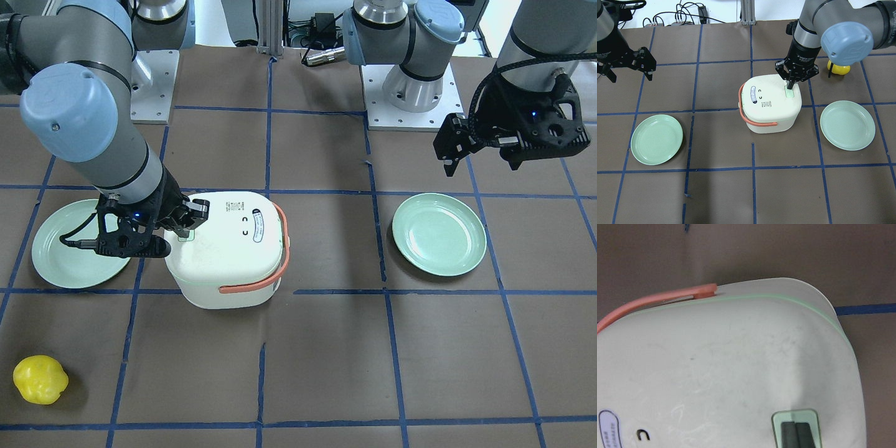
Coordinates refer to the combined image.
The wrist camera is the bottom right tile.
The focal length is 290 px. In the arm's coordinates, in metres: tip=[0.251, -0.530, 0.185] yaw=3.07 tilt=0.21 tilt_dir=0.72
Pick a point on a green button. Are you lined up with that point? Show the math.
Green button: pixel (795, 420)
Spot straight below the gripper: (807, 346)
Error right in the image ~ 0.000 m
Error up in the image ~ 0.012 m, after correcting for the viewing angle (in raw pixels, the point is below the landing spot)
Image right, in the arm's axes = (cos(yaw), sin(yaw)) = (cos(3.07), sin(3.07)) = (-0.997, 0.072)
Image up, in the arm's axes = (-sin(yaw), cos(yaw)) = (-0.072, -0.997)
Move = error right * image right + error up * image up = 0.000 * (-0.997, 0.072) + 0.012 * (-0.072, -0.997) = (-0.001, -0.012) m
Target = tip + move = (0.251, -0.530) + (-0.001, -0.012) = (0.250, -0.542) m
Length of the move = sqrt((-0.001)**2 + (-0.012)**2) = 0.012 m
Lined up (within 0.02 m)? 0.012 < 0.02, so yes
